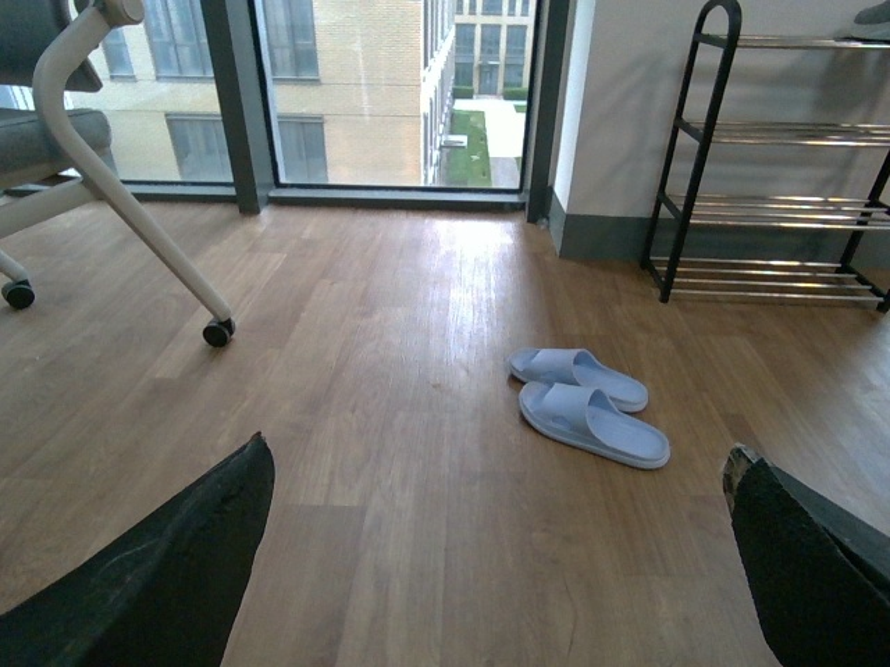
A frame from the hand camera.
the pale blue slide at (576,416) z-depth: 812 millimetres.
the pale blue slide at (576,416) real-world length: 229 millimetres.
deeper object, the rack vs the grey knit sneaker: The rack.
direct distance the grey knit sneaker at (867,27)–the pale blue slide at (576,416): 949 millimetres.
